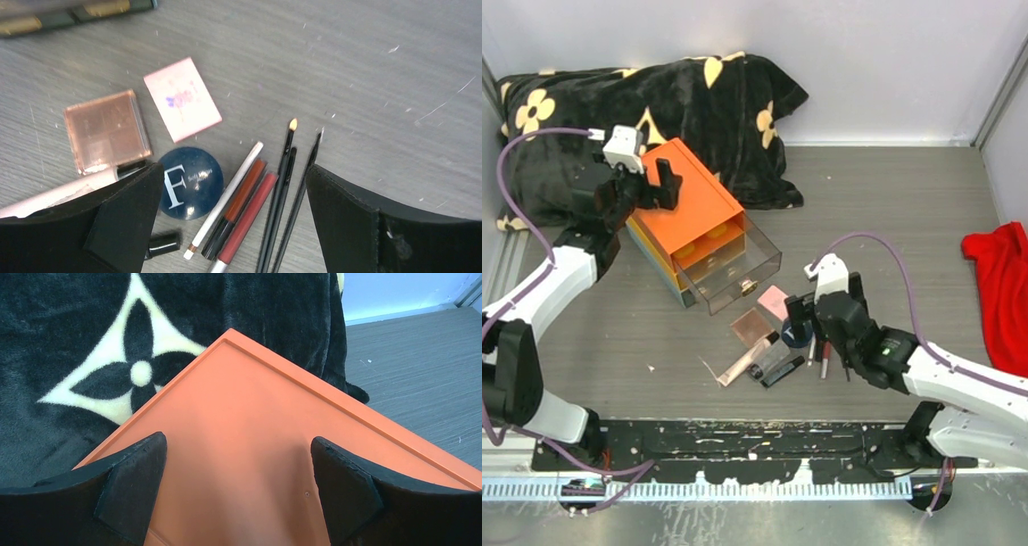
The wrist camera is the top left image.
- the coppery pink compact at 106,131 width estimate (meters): 0.068
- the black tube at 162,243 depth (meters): 0.212
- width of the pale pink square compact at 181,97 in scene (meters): 0.052
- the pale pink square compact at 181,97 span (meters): 0.073
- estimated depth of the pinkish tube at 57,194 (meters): 0.207
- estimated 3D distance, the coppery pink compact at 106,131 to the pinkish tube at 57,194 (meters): 0.067
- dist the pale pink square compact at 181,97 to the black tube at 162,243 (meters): 0.135
